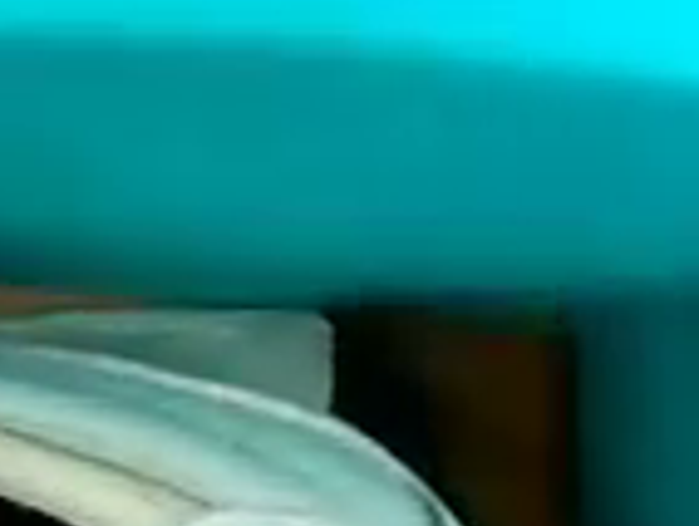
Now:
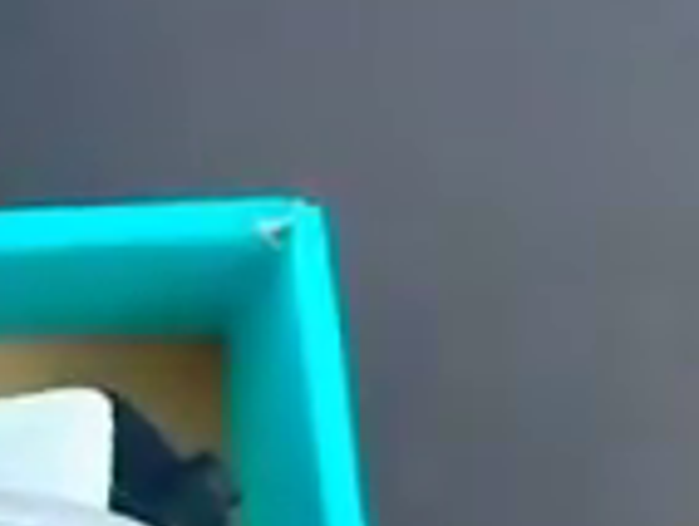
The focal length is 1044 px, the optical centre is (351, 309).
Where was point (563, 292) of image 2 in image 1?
out of view
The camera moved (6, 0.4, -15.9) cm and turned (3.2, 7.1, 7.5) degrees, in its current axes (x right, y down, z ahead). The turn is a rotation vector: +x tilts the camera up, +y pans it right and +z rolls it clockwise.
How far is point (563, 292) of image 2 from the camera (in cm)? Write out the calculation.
In image 1: out of view, so can't triangulate
Depth ≈ 37.8 cm
